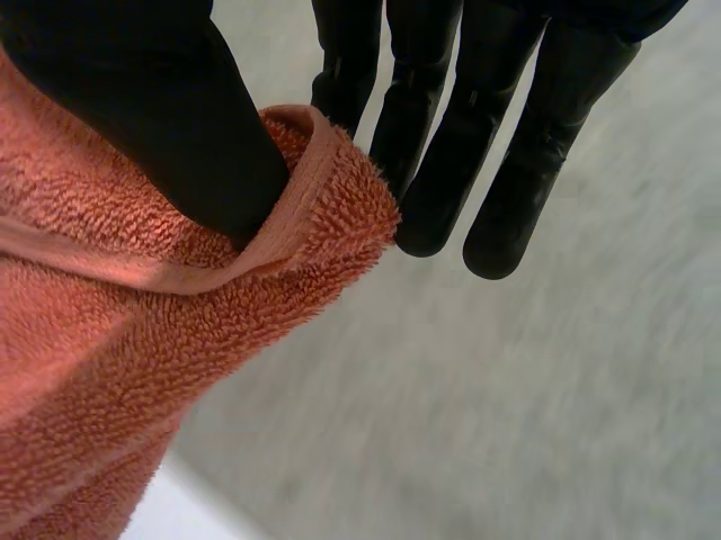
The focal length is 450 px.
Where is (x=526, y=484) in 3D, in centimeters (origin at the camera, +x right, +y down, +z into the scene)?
(18.7, 24.0, 48.4)

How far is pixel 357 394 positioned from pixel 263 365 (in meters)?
0.127

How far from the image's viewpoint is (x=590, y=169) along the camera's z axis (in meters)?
0.518

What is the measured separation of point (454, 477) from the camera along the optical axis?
50.0 cm

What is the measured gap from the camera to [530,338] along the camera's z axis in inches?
19.91

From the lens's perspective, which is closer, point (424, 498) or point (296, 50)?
point (424, 498)

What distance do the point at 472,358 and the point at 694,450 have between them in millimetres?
240

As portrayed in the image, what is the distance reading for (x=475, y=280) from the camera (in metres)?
0.528

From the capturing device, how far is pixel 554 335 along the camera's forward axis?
0.500m

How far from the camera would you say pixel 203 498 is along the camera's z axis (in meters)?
0.542

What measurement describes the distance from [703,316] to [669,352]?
0.053 metres

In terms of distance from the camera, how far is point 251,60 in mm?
635

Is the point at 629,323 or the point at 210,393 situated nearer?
the point at 629,323

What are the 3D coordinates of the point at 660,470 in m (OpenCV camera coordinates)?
(0.319, 0.215, 0.461)

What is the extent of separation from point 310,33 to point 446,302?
41.9cm

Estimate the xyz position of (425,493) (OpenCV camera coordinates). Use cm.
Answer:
(7.8, 25.9, 50.4)

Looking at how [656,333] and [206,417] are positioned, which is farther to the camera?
[206,417]

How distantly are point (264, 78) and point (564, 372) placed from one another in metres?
0.546

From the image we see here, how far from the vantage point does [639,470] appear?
0.464 m

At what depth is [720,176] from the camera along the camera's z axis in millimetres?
489

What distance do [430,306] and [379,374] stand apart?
102mm
